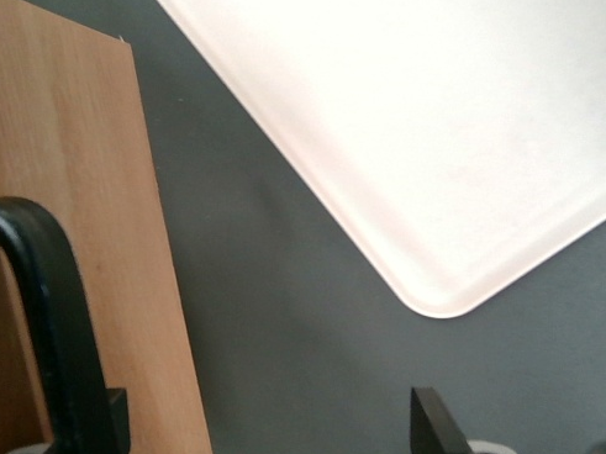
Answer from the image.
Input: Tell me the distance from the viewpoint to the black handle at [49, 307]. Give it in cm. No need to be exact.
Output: 10cm
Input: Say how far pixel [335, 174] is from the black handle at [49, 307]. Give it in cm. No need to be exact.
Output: 27cm
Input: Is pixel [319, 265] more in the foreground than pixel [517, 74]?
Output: No
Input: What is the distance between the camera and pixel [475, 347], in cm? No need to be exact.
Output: 35cm
